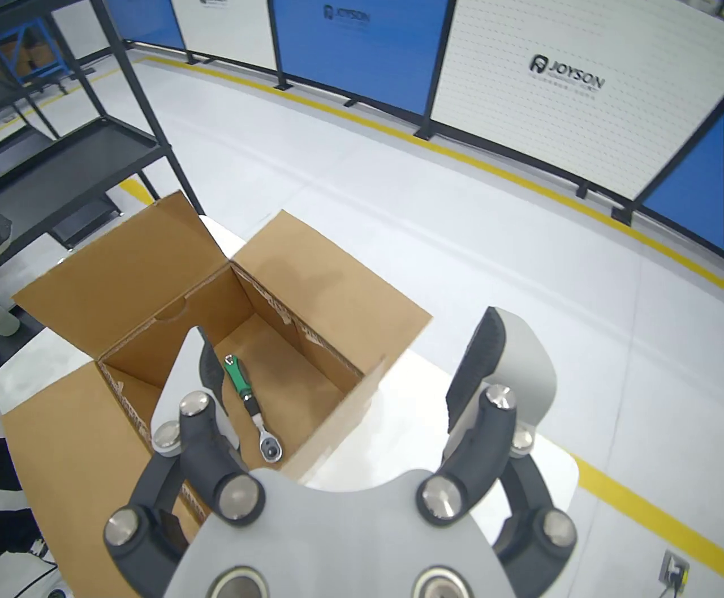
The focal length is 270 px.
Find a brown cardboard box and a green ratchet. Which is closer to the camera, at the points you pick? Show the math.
Brown cardboard box: at (315, 327), depth ≈ 36.9 cm
Green ratchet: at (270, 447), depth ≈ 42.0 cm
Depths: 36.9 < 42.0
Closer to the camera: brown cardboard box
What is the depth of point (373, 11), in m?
1.67
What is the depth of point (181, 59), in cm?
280.7
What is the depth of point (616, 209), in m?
1.74
